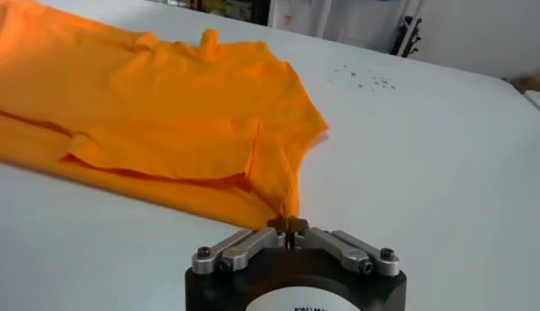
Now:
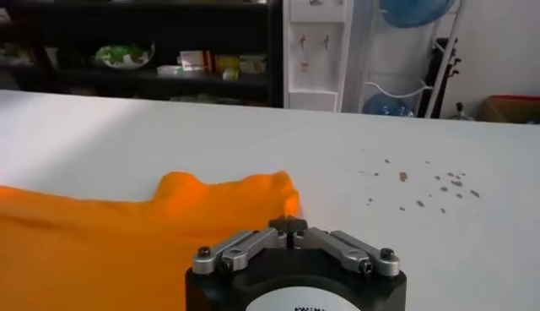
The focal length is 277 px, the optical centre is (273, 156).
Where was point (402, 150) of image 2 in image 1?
[356, 63]
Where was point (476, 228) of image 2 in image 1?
[387, 100]
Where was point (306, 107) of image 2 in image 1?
hidden
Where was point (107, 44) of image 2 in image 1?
out of view
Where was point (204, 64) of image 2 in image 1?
[190, 2]
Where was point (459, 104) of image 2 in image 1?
hidden
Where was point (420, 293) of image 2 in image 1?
[350, 115]
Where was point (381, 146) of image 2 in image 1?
[343, 59]
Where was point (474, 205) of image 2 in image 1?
[390, 92]
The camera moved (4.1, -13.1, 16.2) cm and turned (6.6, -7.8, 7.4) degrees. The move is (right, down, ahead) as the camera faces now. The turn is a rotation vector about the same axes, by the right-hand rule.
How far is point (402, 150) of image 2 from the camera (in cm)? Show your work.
Match in image 1: (356, 63)
Lens distortion: small
With the camera's turn undone = (356, 63) rotated by (-6.6, 7.8, -7.4) degrees = (384, 81)
Disparity in y = 81 - 150 = -69 px
Pixels from centre = 81 - 156 = -75 px
Depth = (focal length · move down - pixels from centre · move ahead) / disparity = (277 · (-13.1) - (-75) · 16.2) / (-69) = (-3628.7 - (-1215)) / (-69) = -2413.7 / (-69) = 35.0 cm
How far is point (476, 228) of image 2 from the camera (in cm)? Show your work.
Match in image 1: (387, 100)
Lens distortion: small
With the camera's turn undone = (387, 100) rotated by (-6.6, 7.8, -7.4) degrees = (424, 113)
Disparity in y = 113 - 228 = -115 px
Pixels from centre = 113 - 156 = -43 px
Depth = (focal length · move down - pixels from centre · move ahead) / disparity = (277 · (-13.1) - (-43) · 16.2) / (-115) = (-3628.7 - (-696.6)) / (-115) = -2932.1 / (-115) = 25.5 cm
